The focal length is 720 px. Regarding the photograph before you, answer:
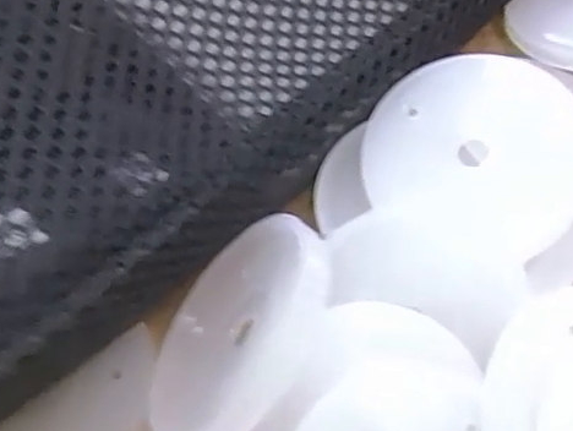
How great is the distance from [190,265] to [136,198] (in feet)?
0.08

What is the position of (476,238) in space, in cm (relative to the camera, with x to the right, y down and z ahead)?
(4.2, 0.5, 15.8)

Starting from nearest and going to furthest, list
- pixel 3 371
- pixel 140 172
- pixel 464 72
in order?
1. pixel 3 371
2. pixel 140 172
3. pixel 464 72

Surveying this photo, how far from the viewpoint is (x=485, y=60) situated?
17.2 centimetres

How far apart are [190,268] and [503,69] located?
8.7cm

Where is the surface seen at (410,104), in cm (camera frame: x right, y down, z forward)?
(3.0, -2.7, 17.3)

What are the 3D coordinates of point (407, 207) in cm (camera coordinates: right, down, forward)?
(2.7, -0.2, 16.0)

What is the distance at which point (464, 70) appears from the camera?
17.2 cm

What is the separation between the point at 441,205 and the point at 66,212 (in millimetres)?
79

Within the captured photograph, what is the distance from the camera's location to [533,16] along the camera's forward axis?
0.21m

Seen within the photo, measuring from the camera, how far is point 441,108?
17.1 centimetres

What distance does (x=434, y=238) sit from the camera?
0.16 meters

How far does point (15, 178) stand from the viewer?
0.448 feet

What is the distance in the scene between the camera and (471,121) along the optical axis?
6.63 inches

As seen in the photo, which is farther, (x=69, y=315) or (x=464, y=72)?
(x=464, y=72)

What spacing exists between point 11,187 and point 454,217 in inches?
3.59

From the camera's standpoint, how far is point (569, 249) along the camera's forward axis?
0.16m

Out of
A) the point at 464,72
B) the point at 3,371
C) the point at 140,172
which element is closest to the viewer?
the point at 3,371

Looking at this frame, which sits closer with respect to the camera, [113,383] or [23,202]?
[23,202]

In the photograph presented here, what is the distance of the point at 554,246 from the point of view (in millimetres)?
161

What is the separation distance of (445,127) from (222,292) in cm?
6.4

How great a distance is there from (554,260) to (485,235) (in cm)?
1.7

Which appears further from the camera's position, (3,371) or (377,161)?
(377,161)
